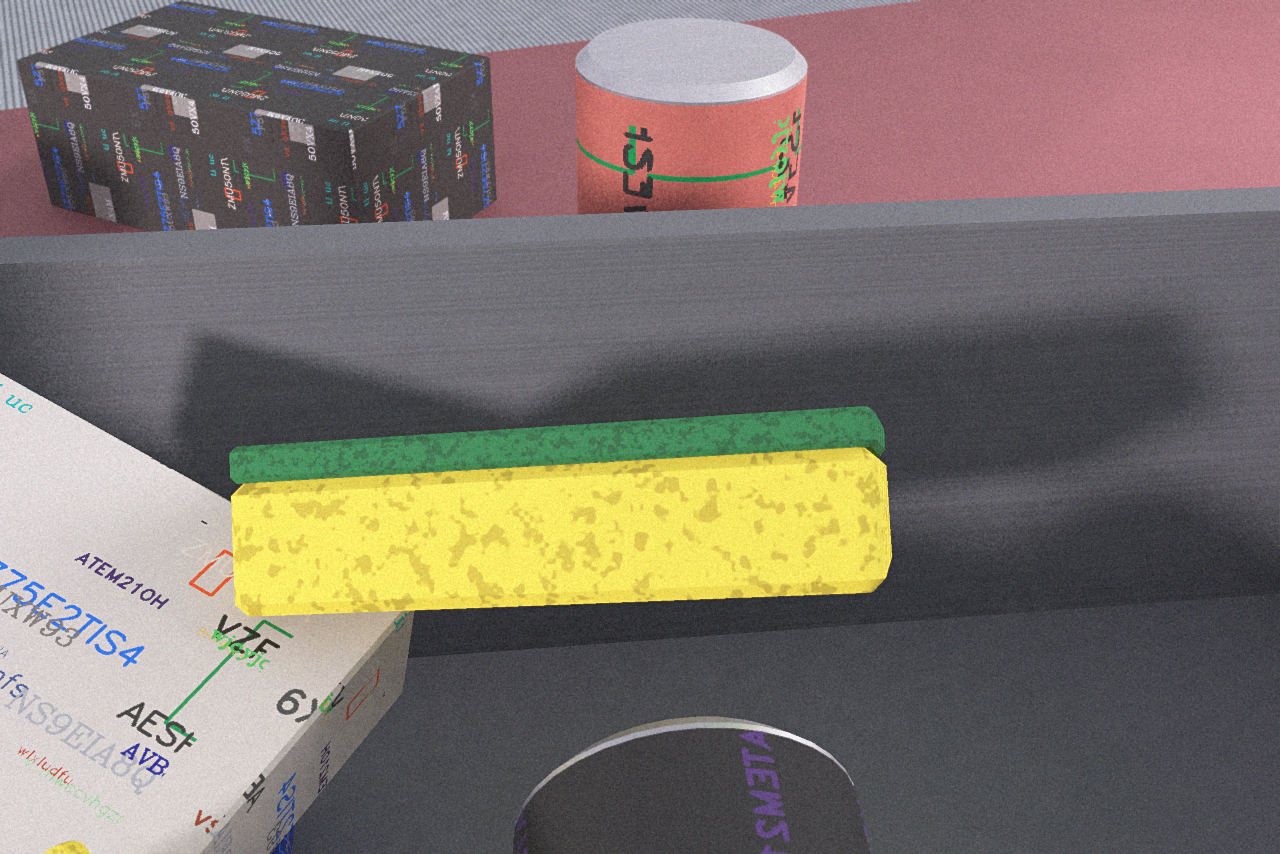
Can you see whether the box near (x=258, y=124) or the point at (x=172, y=341) is farther from the camera?
box near (x=258, y=124)

Is the camera more than 100mm away from the sponge near (x=564, y=515)?
yes

Camera-to-point at (x=563, y=610) range? I need it in mm. Leave out the unit.
352

